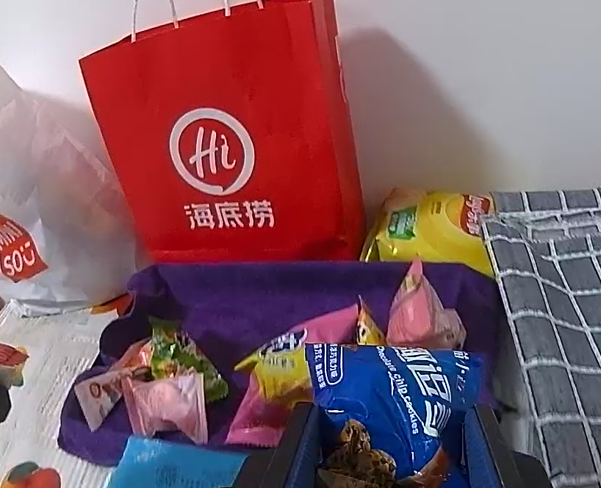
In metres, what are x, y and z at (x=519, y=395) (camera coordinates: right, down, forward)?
(0.165, 0.115, 0.302)

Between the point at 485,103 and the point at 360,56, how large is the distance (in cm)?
13.7

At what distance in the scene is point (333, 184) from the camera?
14.89 inches

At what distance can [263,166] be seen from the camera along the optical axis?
386 millimetres

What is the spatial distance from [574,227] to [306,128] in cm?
26.0

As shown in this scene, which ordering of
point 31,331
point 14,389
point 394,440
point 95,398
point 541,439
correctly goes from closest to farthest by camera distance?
point 394,440 → point 541,439 → point 95,398 → point 14,389 → point 31,331

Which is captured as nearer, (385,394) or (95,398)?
(385,394)

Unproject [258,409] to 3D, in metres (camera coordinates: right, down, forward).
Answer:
(-0.032, 0.114, 0.302)

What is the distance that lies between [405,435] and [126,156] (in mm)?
390

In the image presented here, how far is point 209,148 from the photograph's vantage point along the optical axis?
389mm

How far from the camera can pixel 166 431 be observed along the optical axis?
32.6 centimetres

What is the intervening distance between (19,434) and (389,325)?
1.239 ft

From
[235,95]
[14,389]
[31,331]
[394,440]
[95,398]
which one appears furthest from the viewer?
[31,331]

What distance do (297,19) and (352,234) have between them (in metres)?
0.206

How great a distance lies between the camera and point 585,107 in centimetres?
39.8

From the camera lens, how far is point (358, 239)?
44.3 cm

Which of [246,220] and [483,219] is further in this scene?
[246,220]

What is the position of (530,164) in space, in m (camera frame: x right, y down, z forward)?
(0.248, -0.093, 0.448)

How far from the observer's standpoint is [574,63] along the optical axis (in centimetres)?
37.7

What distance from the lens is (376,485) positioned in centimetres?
10.0

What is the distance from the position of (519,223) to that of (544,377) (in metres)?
0.174

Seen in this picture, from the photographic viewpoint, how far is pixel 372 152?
487mm

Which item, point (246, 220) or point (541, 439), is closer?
point (541, 439)
